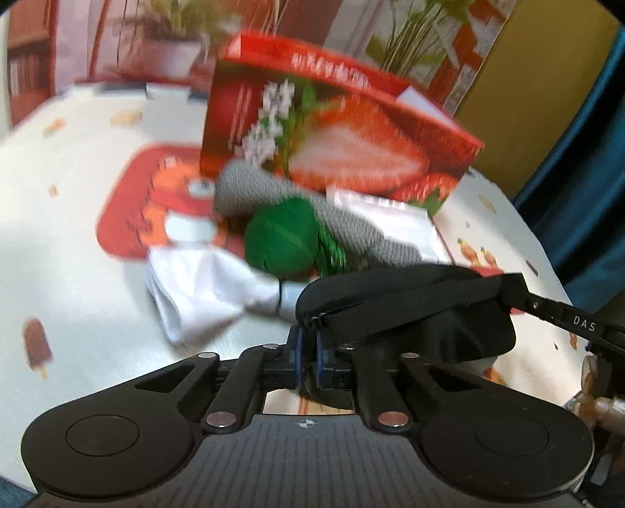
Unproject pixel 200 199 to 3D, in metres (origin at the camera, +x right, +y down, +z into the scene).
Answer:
(-0.100, -0.057, 0.252)

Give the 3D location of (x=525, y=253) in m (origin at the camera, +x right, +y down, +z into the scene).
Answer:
(0.421, -0.015, 0.459)

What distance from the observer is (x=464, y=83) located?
567 millimetres

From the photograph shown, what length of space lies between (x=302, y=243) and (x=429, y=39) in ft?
2.08

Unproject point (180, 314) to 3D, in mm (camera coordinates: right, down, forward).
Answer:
(-74, 30, 155)

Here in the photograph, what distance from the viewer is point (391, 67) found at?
0.54 meters

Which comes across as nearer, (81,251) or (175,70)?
(81,251)

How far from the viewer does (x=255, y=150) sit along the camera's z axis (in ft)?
0.86

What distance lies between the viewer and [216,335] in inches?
6.99

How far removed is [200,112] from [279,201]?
264mm

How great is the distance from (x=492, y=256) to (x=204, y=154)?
0.41 meters

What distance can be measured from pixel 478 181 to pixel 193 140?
0.64 metres

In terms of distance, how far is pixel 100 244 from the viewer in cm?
18.2

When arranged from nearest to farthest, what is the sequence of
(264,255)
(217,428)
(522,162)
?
(217,428) → (264,255) → (522,162)

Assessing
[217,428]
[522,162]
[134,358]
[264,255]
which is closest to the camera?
[217,428]

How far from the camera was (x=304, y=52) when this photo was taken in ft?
1.17

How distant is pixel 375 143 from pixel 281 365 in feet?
0.82

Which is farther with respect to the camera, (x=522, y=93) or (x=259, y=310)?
(x=522, y=93)

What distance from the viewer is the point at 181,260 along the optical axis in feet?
0.58

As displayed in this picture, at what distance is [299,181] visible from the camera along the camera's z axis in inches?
11.85

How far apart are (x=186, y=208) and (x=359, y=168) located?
0.18m

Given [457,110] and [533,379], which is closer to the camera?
[533,379]

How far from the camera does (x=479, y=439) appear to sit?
4.6 cm
